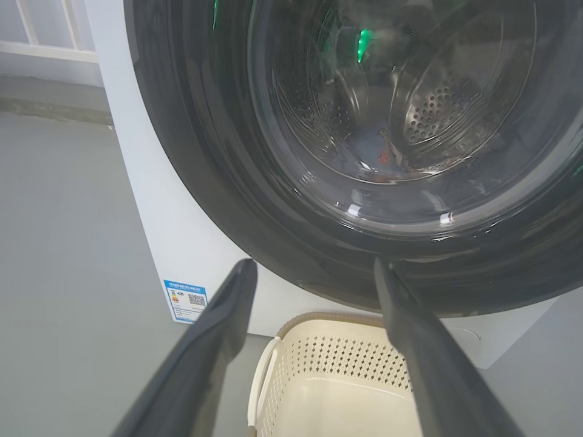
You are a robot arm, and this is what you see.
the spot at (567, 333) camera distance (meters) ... 0.555
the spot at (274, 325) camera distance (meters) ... 0.487
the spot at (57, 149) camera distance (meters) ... 0.965
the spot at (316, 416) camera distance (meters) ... 0.446
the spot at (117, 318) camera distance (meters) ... 0.559
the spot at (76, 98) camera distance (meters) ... 1.100
